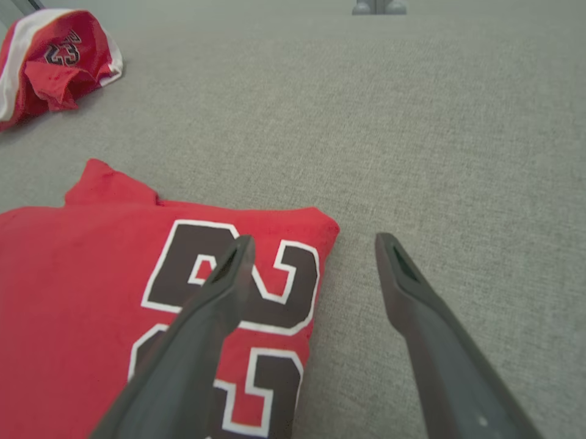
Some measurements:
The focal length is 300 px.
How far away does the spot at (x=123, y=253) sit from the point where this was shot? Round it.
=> The spot at (x=123, y=253) lies at roughly 15 centimeters from the camera.
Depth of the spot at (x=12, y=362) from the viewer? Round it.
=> The spot at (x=12, y=362) appears at a camera distance of 14 centimeters.
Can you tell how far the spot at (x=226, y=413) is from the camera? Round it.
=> Relative to the camera, the spot at (x=226, y=413) sits at a depth of 11 centimeters.
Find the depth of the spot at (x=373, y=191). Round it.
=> Along the camera's viewing axis, the spot at (x=373, y=191) is 18 centimeters out.
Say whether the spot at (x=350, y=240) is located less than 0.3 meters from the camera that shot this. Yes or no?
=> Yes
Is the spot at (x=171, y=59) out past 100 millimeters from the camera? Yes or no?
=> Yes
